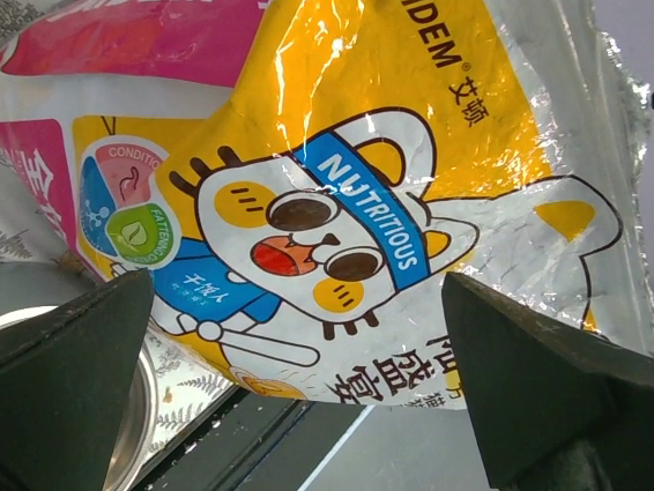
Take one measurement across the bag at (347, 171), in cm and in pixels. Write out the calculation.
Real size ≈ 24.8 cm
Opposite edges: (36, 195), (640, 150)
Size in pixels = √((640 - 36)² + (195 - 150)²) = 606 px
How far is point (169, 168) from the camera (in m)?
0.170
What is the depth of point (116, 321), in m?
0.122
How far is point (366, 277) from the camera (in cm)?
20.2
